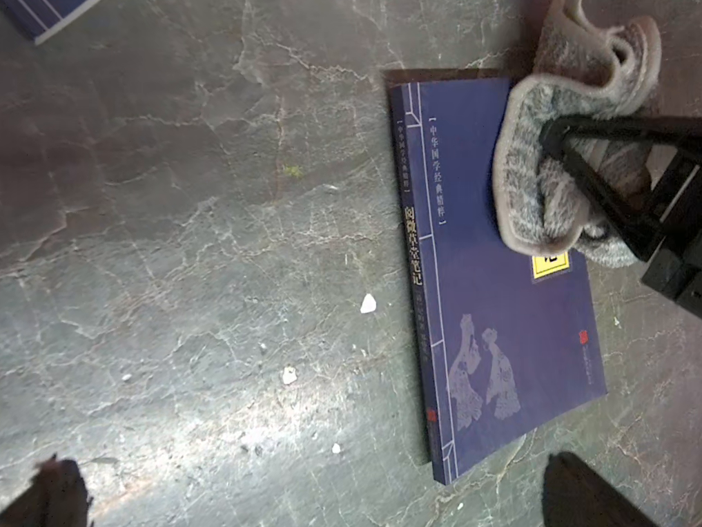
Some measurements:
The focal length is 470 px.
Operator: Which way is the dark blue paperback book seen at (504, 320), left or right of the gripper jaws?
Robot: right
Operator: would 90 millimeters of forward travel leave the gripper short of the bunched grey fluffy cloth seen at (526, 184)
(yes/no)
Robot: yes
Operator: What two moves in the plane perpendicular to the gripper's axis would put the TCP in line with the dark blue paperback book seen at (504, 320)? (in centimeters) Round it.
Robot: 10 centimeters to the right; 7 centimeters down
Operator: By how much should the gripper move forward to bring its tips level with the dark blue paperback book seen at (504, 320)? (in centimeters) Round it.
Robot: 14 centimeters
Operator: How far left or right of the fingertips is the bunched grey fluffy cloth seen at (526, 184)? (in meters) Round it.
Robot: 0.11 meters to the right
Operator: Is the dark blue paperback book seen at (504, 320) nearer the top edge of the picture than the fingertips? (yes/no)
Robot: yes
